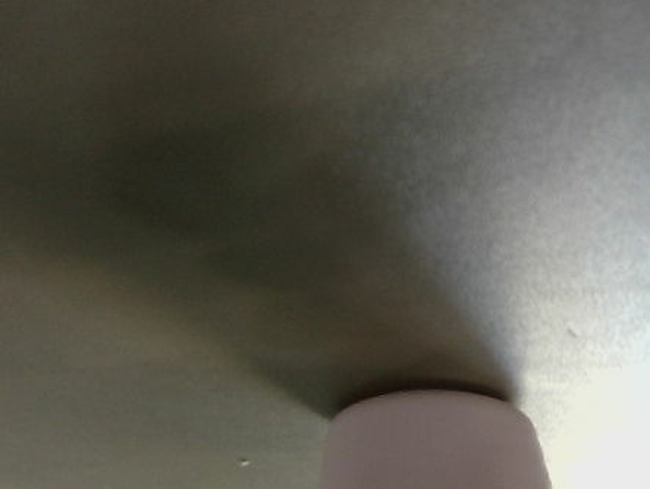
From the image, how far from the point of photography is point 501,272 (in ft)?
0.41

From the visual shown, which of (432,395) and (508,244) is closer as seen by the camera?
(508,244)

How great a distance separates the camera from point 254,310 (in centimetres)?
14.1

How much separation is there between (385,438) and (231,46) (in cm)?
10.7

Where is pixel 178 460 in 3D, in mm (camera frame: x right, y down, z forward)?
(-52, 76, 240)

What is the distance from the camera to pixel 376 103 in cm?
9.0

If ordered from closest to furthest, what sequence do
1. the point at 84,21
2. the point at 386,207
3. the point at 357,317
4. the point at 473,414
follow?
1. the point at 84,21
2. the point at 386,207
3. the point at 357,317
4. the point at 473,414

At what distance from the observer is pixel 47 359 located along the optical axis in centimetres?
16.6

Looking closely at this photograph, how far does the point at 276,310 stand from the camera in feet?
0.46

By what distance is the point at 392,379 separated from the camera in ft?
0.56

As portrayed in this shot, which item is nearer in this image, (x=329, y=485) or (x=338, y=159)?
(x=338, y=159)

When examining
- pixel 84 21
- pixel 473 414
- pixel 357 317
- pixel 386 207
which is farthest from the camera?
pixel 473 414

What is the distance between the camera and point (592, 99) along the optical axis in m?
0.09

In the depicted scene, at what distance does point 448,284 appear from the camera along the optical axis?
129 mm

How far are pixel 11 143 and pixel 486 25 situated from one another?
6.8 cm

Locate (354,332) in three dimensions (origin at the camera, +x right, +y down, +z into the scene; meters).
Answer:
(0.006, 0.019, 0.148)

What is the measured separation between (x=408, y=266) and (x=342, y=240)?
0.01 metres

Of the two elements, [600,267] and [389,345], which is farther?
[389,345]

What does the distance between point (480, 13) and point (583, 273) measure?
0.06 metres

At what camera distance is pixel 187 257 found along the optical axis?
0.12 m

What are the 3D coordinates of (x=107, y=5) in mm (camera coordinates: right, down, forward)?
(-25, -28, 78)

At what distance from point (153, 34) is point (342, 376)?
0.11 meters
